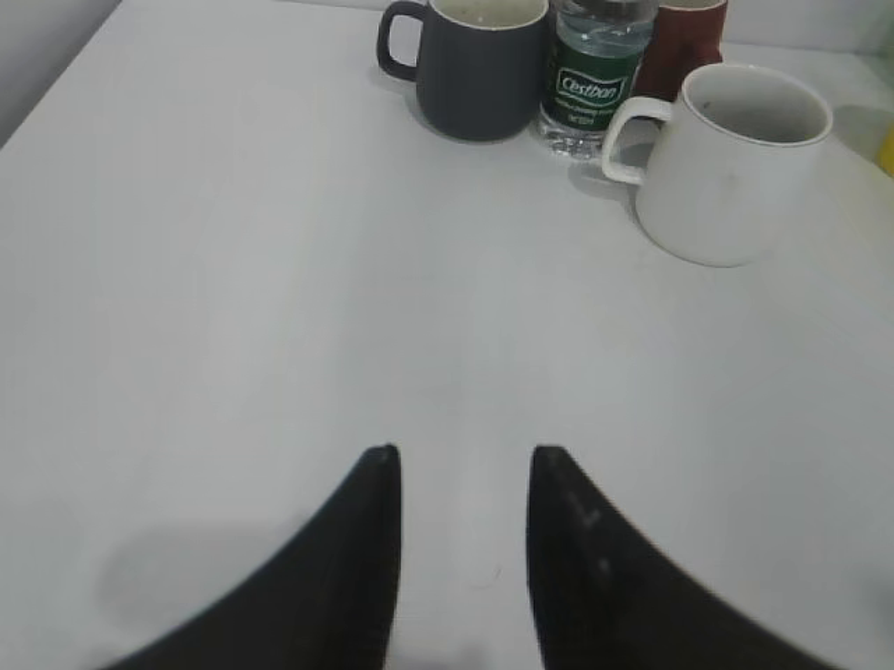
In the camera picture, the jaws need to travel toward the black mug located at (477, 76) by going up.
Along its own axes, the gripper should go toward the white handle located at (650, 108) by 11.1 cm to the right and 4.3 cm up.
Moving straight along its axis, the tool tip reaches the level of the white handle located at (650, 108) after 31.3 cm.
